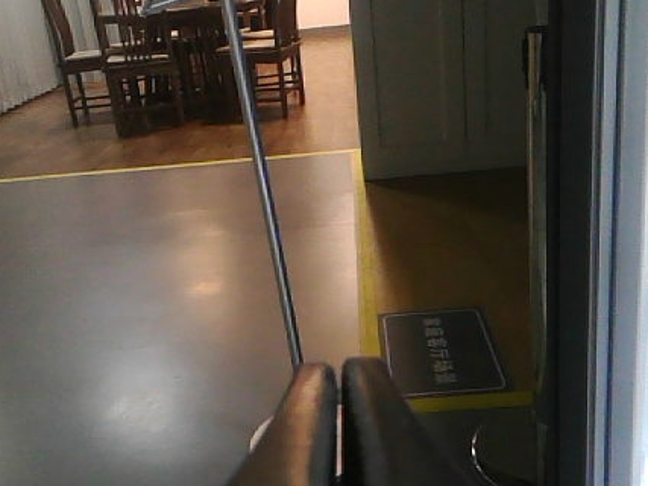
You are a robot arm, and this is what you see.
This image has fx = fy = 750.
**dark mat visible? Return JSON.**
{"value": true}

